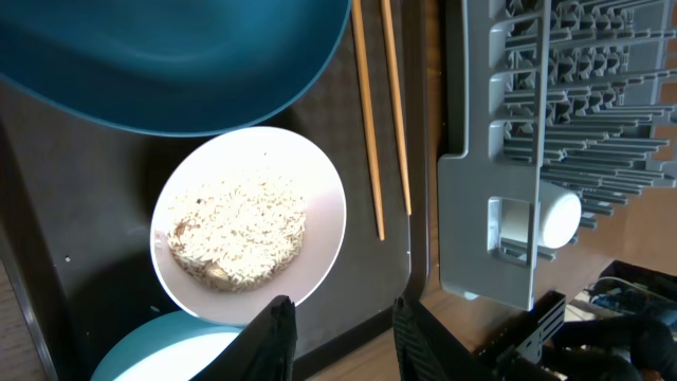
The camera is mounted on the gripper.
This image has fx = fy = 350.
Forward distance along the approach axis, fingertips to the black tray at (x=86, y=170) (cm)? Approx. 10.1cm
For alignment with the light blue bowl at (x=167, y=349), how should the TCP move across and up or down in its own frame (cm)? Left: 8.5cm, down: 7.2cm
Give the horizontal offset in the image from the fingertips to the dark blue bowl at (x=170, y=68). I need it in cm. Left: 10.0cm
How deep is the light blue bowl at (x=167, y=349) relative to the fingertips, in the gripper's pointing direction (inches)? Approx. 1.8in
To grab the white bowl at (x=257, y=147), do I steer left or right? Left
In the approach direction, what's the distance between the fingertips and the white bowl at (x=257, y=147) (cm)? Approx. 12.8cm
